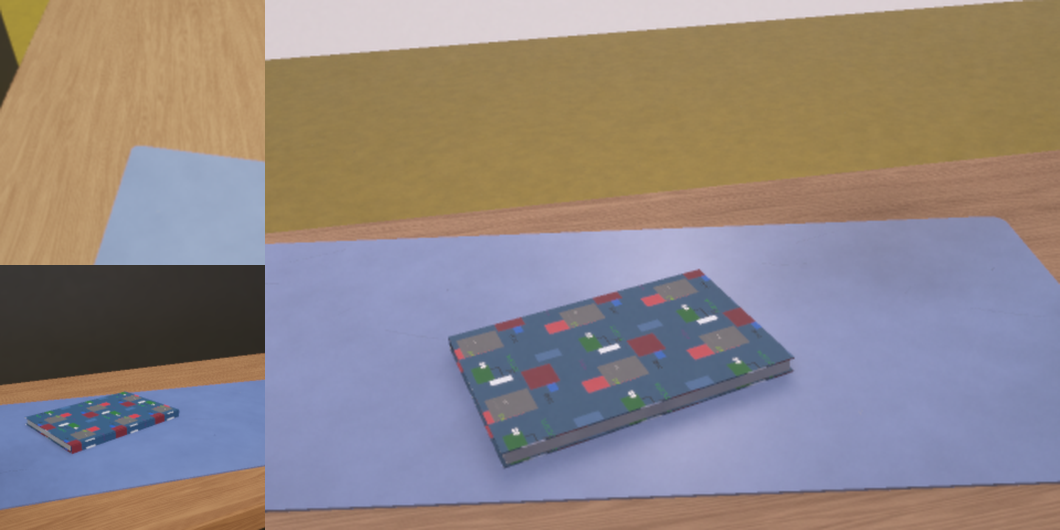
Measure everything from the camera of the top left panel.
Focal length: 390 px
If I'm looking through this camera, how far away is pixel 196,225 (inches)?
18.9 in.
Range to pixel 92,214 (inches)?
19.9 in.
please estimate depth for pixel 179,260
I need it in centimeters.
44.7 cm.
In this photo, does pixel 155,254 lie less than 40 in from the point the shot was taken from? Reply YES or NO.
YES.
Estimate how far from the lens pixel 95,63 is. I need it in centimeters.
74.5 cm.
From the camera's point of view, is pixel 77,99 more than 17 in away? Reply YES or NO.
YES.
